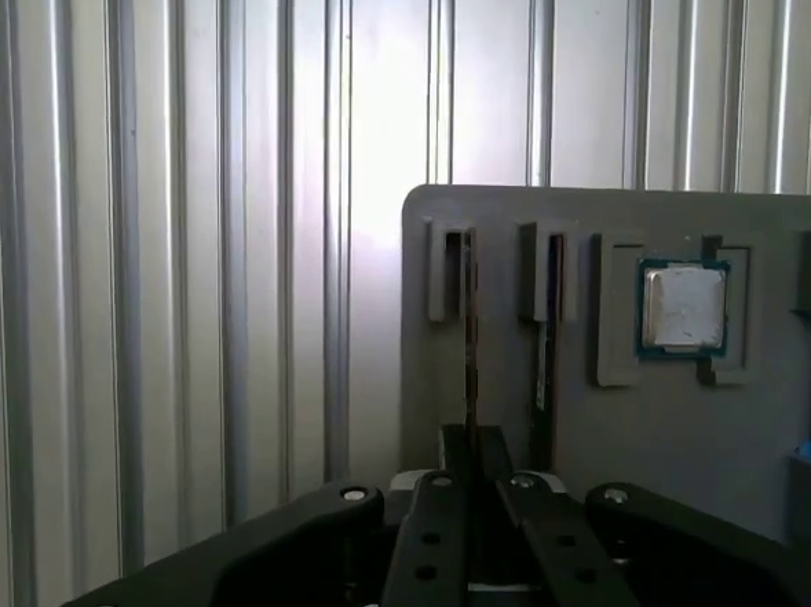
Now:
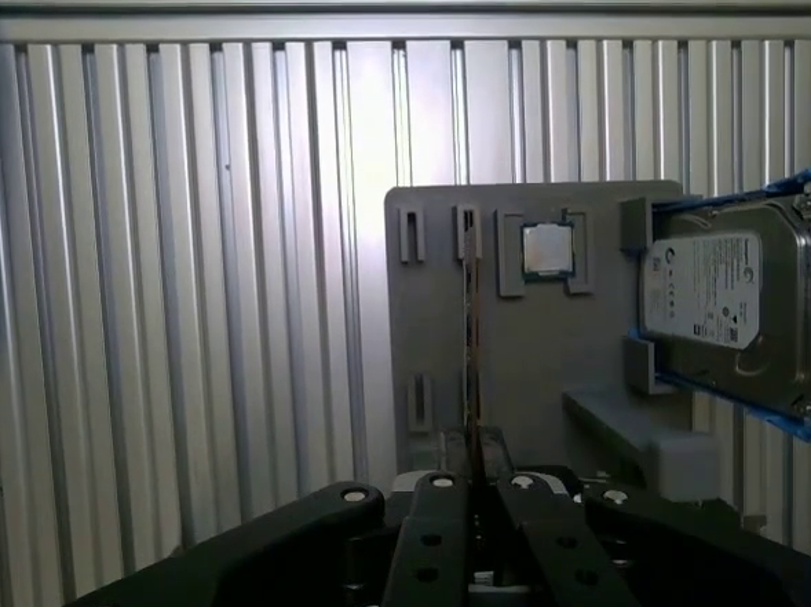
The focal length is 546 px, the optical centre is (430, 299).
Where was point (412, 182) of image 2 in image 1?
[452, 172]
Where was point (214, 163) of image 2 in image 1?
[108, 121]
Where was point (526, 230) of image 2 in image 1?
[649, 273]
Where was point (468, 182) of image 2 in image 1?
[548, 178]
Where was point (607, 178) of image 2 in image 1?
[778, 189]
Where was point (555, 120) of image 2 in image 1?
[699, 86]
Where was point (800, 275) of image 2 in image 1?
out of view
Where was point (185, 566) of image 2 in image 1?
on the gripper
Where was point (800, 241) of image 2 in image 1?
out of view
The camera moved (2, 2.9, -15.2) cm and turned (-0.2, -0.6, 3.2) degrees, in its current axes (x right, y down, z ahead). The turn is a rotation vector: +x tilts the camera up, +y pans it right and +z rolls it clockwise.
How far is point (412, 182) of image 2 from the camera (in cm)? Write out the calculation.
In image 1: (452, 172)
Lens distortion: small
With the camera's turn undone = (452, 172) rotated by (0.2, 0.6, -3.2) degrees = (451, 169)
Disparity in x = 451 - 412 = 39 px
Pixels from centre = 451 - 430 = 21 px
Depth = (focal length * move right - pixels from centre * move ahead) / disparity = (546 * 2 - 21 * (-15.2)) / 39 = (1092 - (-319.2)) / 39 = 1411.2 / 39 = 36.2 cm
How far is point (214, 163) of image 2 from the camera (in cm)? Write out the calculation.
In image 1: (108, 121)
Lens distortion: small
With the camera's turn undone = (108, 121) rotated by (0.2, 0.6, -3.2) degrees = (106, 138)
Disparity in x = 106 - 214 = -108 px
Pixels from centre = 106 - 430 = -324 px
Depth = (focal length * move right - pixels from centre * move ahead) / disparity = (546 * 2 - (-324) * (-15.2)) / (-108) = (1092 - 4924.8) / (-108) = -3832.8 / (-108) = 35.5 cm
